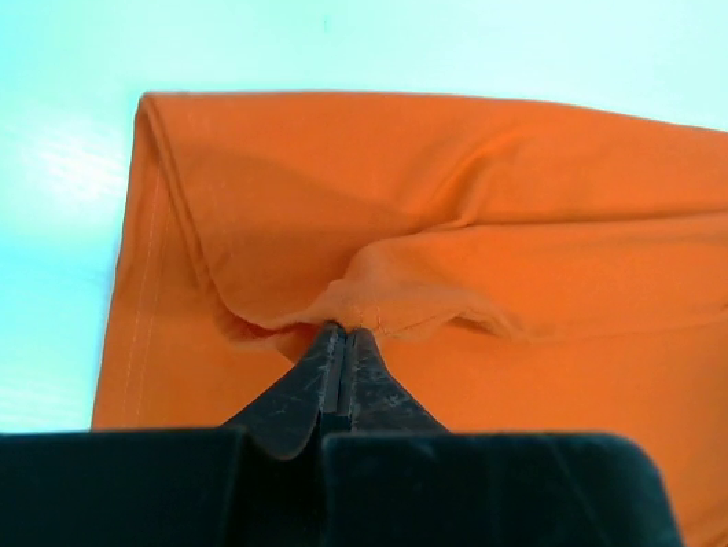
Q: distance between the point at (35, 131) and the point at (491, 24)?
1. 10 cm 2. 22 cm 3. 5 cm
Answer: 2
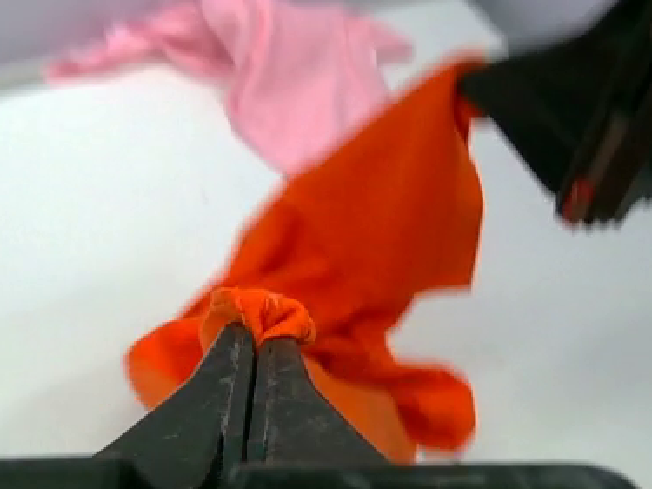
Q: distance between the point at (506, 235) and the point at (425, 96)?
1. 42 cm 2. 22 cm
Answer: 1
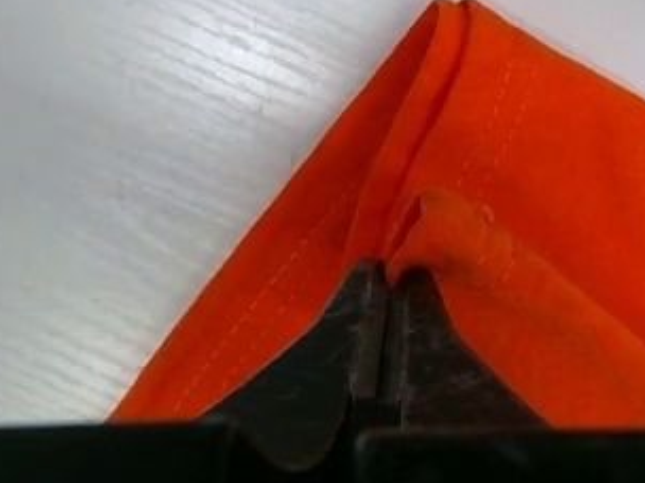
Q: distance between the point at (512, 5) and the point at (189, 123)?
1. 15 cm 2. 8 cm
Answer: 2
